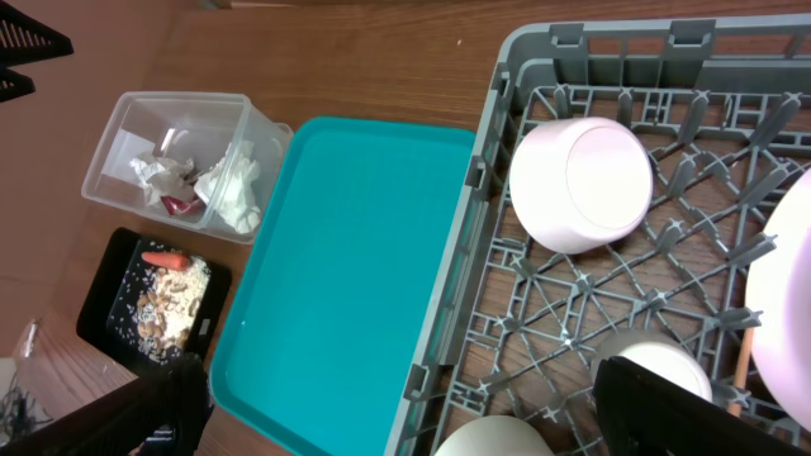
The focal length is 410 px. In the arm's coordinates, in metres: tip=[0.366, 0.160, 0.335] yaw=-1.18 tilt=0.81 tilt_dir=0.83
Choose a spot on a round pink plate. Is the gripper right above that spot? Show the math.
Round pink plate: at (781, 279)
Where the gripper would land: (546, 355)
Error right in the picture ≈ 0.173 m
Error up in the picture ≈ 0.055 m
Picture right, in the arm's axes = (cos(yaw), sin(yaw)) = (cos(-1.18), sin(-1.18)) = (0.381, -0.925)
Picture up, in the arm's axes = (-sin(yaw), cos(yaw)) = (0.925, 0.381)
Move = error right × picture right + error up × picture up = 0.173 × (0.381, -0.925) + 0.055 × (0.925, 0.381) = (0.117, -0.139) m
New position = tip + move = (0.366, 0.160) + (0.117, -0.139) = (0.483, 0.021) m
Distance to move = √(0.117² + (-0.139)²) = 0.182 m
Lined up (within 0.02 m)? 0.182 ≥ 0.02, so no
